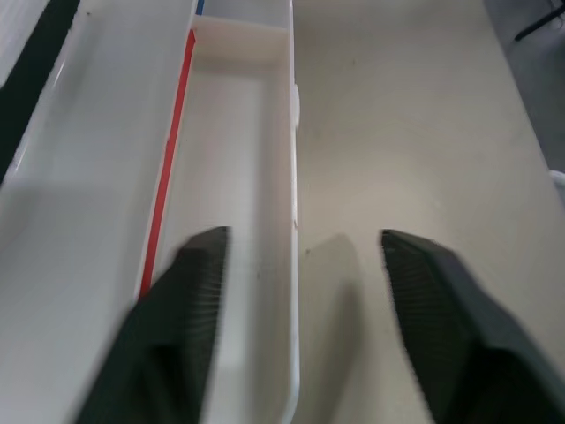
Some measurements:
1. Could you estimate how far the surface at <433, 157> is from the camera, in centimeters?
14.6 cm
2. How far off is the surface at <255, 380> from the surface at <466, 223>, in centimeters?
9.6 cm
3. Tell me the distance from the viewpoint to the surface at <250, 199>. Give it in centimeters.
12.0 cm
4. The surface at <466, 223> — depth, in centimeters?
13.4 cm
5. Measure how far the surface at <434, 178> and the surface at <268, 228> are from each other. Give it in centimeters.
7.3 cm
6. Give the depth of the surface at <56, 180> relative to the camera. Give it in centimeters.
10.6 cm
